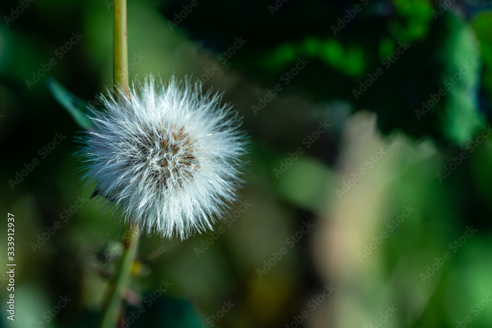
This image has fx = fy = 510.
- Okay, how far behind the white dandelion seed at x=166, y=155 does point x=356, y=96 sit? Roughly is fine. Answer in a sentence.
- The camera's distance to point x=356, y=96 is greater than its distance to the white dandelion seed at x=166, y=155 by 39 mm.
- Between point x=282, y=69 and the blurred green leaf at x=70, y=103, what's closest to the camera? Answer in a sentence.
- Of point x=282, y=69 and the blurred green leaf at x=70, y=103, nearest the camera position is the blurred green leaf at x=70, y=103.
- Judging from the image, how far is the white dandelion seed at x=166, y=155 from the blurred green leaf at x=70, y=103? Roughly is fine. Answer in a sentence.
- The estimated distance from the blurred green leaf at x=70, y=103 to the white dandelion seed at x=166, y=155 is 20 mm.
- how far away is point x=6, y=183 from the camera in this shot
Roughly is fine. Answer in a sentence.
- Point x=6, y=183 has a depth from the camera of 136 mm.
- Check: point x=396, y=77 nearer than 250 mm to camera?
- yep
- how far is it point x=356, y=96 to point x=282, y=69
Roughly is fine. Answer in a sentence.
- Going straight from point x=356, y=96 to point x=282, y=69 covers 20 mm.
